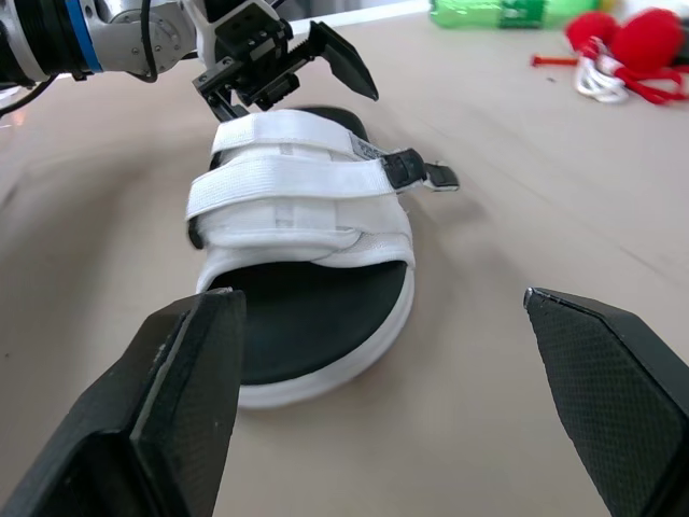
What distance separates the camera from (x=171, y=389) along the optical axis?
0.194ft

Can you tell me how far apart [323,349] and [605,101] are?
13.80 inches

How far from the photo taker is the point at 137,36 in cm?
30.0

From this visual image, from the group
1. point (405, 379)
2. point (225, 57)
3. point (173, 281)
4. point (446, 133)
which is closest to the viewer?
point (405, 379)

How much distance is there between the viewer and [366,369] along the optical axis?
16.8 centimetres

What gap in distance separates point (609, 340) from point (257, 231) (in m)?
0.135

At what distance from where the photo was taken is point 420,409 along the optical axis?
0.153 metres

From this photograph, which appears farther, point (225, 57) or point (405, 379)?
point (225, 57)

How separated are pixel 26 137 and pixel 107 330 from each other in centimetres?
31.2

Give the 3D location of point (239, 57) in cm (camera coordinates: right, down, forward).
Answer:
(-6.9, -13.3, 27.3)

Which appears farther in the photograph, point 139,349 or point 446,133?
point 446,133

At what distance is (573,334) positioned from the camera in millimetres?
82

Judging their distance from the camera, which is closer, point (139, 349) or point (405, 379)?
point (139, 349)

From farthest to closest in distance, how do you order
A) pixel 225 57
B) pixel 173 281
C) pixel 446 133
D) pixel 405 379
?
pixel 446 133, pixel 225 57, pixel 173 281, pixel 405 379

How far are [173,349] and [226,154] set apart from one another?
0.494 feet

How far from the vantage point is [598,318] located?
74mm

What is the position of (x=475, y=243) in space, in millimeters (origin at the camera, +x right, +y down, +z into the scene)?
(70, -10, 226)

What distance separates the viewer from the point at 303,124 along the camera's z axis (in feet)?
0.661

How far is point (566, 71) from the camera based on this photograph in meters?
0.426

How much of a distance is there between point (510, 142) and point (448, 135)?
47 millimetres

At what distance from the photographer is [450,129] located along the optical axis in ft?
1.110

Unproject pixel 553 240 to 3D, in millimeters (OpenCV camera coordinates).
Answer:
(111, -11, 224)

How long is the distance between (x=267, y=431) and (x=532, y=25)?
2.109 feet
